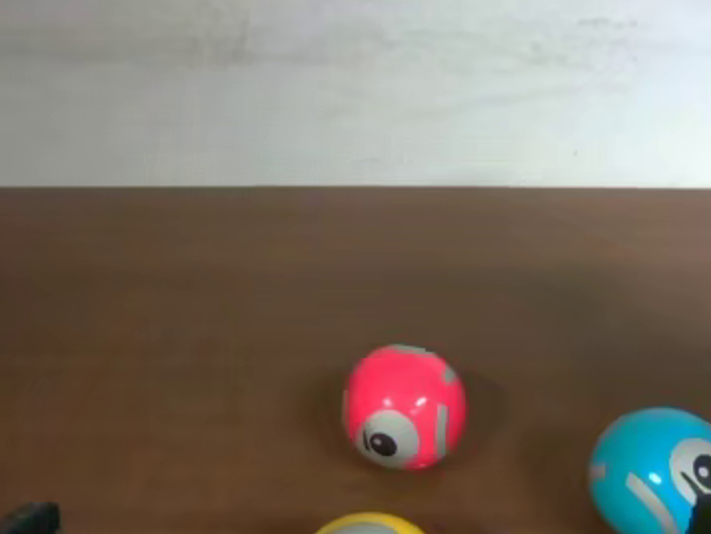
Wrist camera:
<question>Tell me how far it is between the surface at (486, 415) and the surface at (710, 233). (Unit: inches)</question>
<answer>11.9 inches.</answer>
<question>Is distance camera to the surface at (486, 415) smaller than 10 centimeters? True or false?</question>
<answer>False.</answer>
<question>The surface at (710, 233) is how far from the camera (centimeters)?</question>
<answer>52.0 centimeters.</answer>
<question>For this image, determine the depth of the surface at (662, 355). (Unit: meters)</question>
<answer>0.384 meters.</answer>
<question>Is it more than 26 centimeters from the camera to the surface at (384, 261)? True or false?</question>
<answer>True.</answer>
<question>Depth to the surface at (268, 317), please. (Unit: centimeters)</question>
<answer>43.8 centimeters.</answer>
